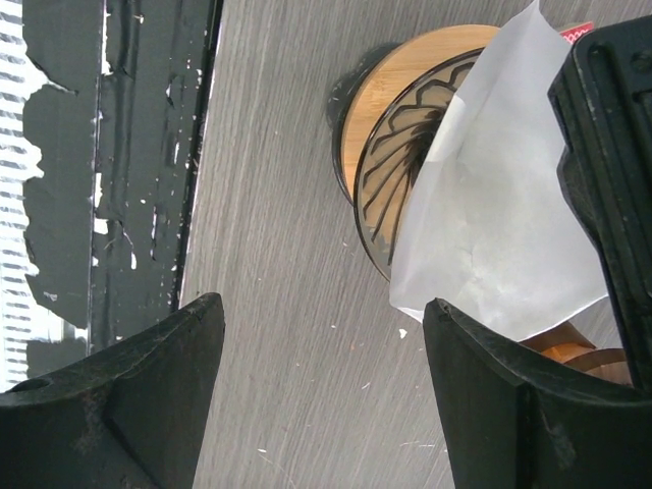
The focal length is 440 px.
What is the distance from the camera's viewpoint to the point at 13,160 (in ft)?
0.944

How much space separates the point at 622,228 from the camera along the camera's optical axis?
7.4 cm

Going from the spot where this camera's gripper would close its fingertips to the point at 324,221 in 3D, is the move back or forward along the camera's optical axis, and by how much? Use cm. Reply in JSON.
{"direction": "forward", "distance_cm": 18.6}

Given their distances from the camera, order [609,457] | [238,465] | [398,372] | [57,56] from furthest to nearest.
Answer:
1. [238,465]
2. [398,372]
3. [57,56]
4. [609,457]

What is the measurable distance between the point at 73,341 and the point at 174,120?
0.648 ft

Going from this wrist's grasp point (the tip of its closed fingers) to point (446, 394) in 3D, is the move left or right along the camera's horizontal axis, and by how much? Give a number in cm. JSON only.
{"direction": "right", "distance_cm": 3.4}

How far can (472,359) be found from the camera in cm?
9.7

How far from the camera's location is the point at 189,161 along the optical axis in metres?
0.305

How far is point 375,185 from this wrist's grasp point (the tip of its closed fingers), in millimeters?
55

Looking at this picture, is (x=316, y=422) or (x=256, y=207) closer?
(x=256, y=207)

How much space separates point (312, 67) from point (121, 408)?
257 mm

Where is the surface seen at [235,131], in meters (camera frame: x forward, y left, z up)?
(0.300, 0.061, 0.076)

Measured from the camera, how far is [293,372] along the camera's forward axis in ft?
1.291

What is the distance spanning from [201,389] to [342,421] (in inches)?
13.20

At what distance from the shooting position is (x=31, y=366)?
1.167 feet

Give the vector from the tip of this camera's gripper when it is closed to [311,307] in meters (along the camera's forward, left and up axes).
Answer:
(0.218, 0.011, -0.032)

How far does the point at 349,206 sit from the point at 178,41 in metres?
0.157

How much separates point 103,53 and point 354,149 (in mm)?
172

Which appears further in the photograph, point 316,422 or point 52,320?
point 316,422

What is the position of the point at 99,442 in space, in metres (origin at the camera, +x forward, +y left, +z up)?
(0.069, 0.036, -0.031)

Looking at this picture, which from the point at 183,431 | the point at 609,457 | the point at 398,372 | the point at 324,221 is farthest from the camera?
the point at 398,372

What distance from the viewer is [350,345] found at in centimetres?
38.8

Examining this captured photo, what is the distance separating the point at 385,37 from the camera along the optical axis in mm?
286

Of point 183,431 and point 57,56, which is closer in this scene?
point 183,431

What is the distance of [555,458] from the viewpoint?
2.46 inches

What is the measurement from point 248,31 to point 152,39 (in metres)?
0.058

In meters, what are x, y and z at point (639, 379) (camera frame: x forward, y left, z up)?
(0.077, -0.056, -0.024)
